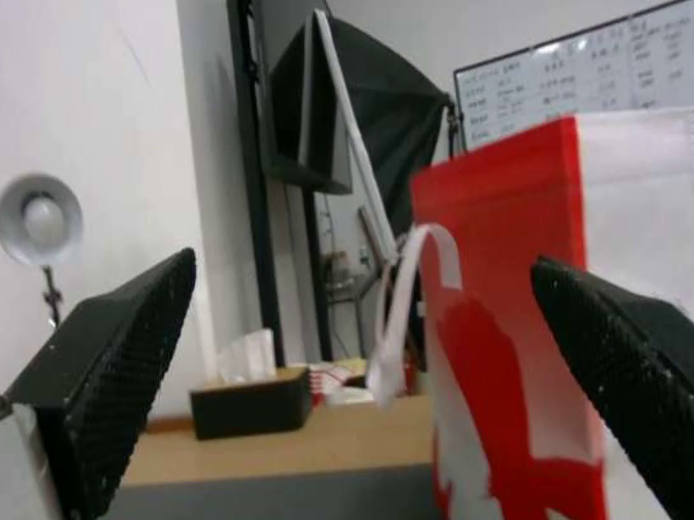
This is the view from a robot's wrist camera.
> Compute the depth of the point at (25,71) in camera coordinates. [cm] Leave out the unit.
100.0
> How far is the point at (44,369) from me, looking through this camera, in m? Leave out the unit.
0.074
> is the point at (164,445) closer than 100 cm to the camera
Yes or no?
Yes.
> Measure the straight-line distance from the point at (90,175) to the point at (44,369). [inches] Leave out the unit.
42.7
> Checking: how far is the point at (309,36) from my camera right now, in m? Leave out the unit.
1.209
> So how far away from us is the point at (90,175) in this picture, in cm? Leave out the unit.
97.5
